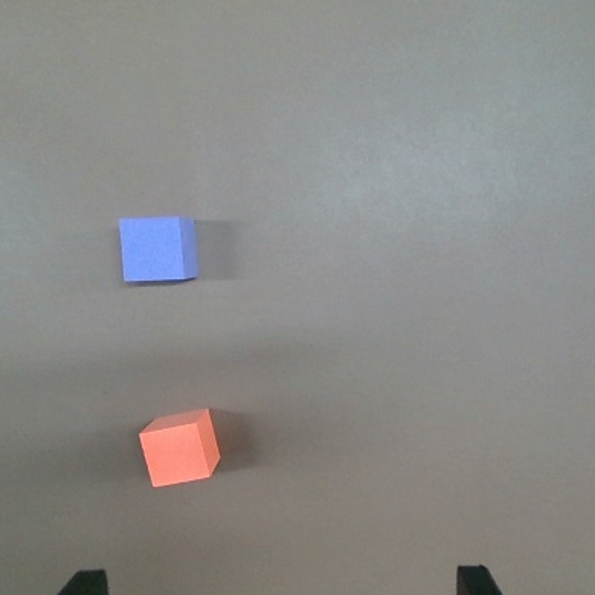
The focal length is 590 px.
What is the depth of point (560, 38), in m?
0.581
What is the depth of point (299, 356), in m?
0.653
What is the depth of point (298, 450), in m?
0.676
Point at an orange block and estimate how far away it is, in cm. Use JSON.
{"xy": [182, 452], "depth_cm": 60.8}
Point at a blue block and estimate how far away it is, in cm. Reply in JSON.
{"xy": [157, 244], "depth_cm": 57.1}
